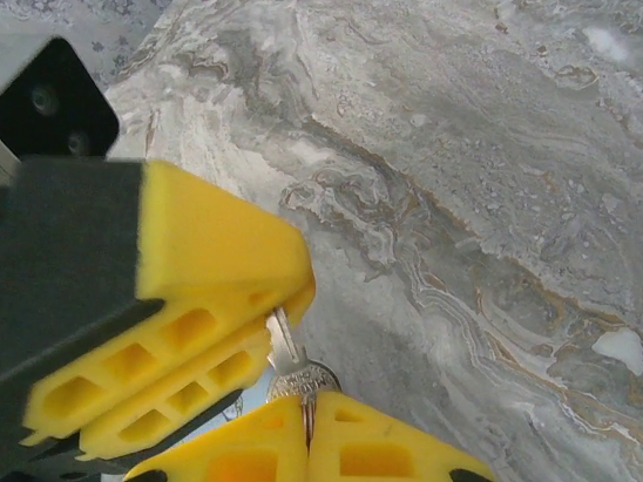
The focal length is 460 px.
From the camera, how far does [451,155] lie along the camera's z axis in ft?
0.96

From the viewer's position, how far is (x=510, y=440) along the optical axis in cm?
22.4

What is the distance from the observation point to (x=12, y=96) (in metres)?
0.13

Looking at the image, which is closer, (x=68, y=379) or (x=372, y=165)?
(x=68, y=379)

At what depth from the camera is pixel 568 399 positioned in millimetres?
220

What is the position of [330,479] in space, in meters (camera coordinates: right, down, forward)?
(0.001, 0.032, 0.061)

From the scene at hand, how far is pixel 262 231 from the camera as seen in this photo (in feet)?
0.33

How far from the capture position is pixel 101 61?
0.53m

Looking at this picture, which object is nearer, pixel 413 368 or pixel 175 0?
pixel 413 368

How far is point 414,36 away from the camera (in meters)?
0.34

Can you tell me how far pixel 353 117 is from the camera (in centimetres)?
33.8

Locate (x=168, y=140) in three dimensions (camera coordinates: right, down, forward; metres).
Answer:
(-0.143, -0.094, 0.422)

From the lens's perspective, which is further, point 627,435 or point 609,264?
point 609,264

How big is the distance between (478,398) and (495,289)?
2.31 inches

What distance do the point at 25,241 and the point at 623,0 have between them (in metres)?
0.34

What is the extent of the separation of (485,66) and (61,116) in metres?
0.26

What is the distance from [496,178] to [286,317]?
0.21m
